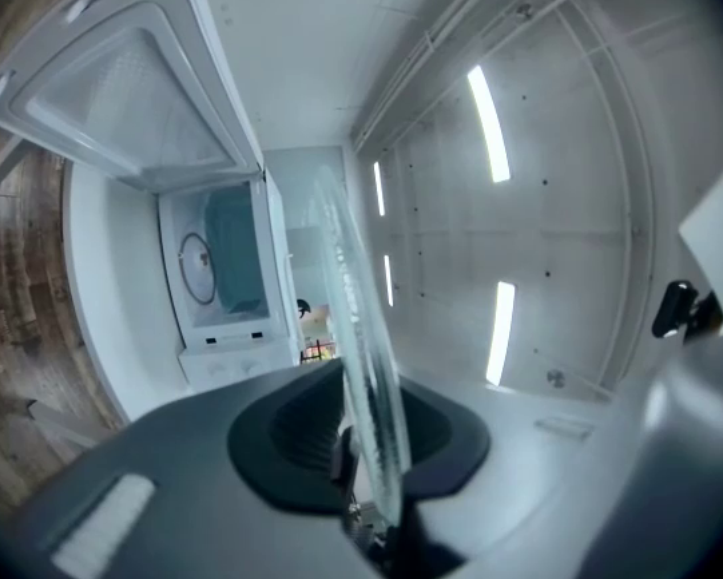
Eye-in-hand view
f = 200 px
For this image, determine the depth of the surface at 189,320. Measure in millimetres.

285

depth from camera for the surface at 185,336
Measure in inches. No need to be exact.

11

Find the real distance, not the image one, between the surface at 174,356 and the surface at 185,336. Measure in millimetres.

43

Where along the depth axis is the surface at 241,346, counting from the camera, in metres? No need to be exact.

0.31

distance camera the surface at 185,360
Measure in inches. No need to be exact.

11

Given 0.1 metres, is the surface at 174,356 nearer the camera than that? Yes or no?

No.

